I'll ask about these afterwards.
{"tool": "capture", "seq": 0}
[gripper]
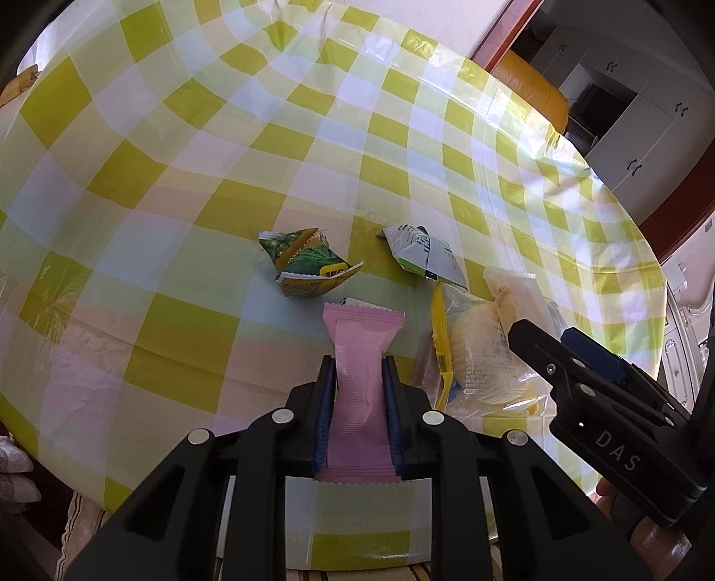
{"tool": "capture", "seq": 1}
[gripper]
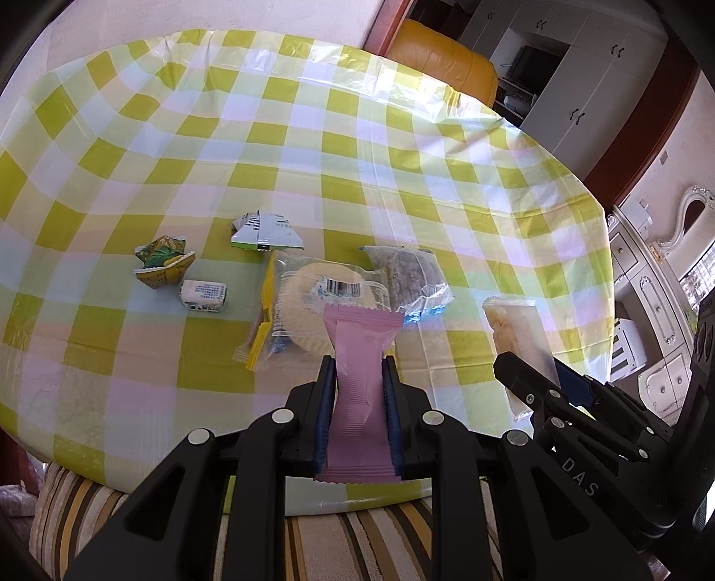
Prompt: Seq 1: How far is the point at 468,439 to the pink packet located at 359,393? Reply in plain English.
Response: Taking depth into account, the point at 468,439 and the pink packet located at 359,393 are 4.7 cm apart.

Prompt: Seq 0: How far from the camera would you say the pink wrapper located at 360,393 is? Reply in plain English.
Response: From the lens, the pink wrapper located at 360,393 is about 10.1 cm away.

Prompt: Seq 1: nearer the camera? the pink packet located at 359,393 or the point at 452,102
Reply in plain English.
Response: Of the pink packet located at 359,393 and the point at 452,102, the one in front from the camera's view is the pink packet located at 359,393.

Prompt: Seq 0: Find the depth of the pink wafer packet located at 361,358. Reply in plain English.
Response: Seen from the camera, the pink wafer packet located at 361,358 lies at a depth of 11.3 cm.

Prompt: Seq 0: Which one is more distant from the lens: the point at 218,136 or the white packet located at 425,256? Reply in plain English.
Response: Of the pair the point at 218,136 and the white packet located at 425,256, the one farther out is the point at 218,136.

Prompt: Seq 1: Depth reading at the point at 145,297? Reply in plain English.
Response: The estimated depth of the point at 145,297 from the camera is 17.2 cm.

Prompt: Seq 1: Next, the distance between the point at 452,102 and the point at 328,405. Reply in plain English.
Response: The segment joining the point at 452,102 and the point at 328,405 has a length of 61.6 cm.

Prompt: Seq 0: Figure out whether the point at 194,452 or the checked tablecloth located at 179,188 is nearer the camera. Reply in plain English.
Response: Of the checked tablecloth located at 179,188 and the point at 194,452, the one in front from the camera's view is the point at 194,452.

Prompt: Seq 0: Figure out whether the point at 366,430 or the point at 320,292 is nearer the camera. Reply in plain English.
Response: Weighing the point at 320,292 against the point at 366,430 for camera distance, the nearer is the point at 366,430.

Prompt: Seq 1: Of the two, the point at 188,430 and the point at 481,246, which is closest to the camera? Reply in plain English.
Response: When the point at 188,430 and the point at 481,246 are compared by distance to the camera, the closer is the point at 188,430.

